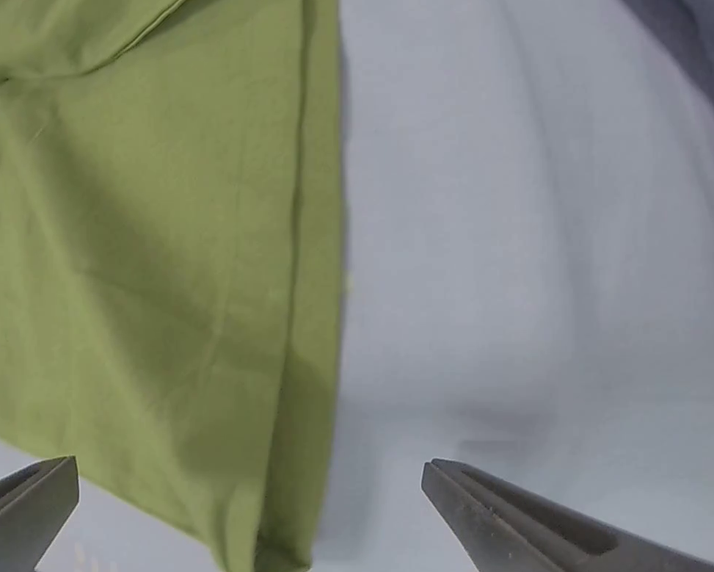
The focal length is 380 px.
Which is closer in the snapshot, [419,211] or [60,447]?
[419,211]

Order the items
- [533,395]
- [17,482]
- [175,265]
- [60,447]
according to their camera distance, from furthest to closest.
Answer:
[60,447], [175,265], [533,395], [17,482]

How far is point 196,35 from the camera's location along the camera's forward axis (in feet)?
0.389

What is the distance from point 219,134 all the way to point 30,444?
0.210 meters

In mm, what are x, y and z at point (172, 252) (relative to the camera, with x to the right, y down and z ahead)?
(-65, -12, 123)

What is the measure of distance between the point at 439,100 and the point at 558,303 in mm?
61

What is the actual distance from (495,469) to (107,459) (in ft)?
0.499

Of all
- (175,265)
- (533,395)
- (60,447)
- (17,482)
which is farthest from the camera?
(60,447)

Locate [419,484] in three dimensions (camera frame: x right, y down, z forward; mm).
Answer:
(20, 56, 105)

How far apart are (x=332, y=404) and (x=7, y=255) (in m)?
0.206

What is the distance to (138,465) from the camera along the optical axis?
0.130 meters

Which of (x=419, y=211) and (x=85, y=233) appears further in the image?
(x=85, y=233)

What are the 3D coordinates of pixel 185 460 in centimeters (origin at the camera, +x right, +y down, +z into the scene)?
(-4.9, 5.4, 10.1)

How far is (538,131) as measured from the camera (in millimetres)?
96

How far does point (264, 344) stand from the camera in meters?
0.114

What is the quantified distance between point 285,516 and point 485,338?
84 mm

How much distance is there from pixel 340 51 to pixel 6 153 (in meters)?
0.207

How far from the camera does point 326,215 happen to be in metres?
0.110

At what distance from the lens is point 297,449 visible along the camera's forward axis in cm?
11.3

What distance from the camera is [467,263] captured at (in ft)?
0.334

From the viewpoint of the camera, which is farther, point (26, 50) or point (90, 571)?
point (90, 571)

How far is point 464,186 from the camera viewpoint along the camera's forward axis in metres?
0.102

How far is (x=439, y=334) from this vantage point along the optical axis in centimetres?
10.4
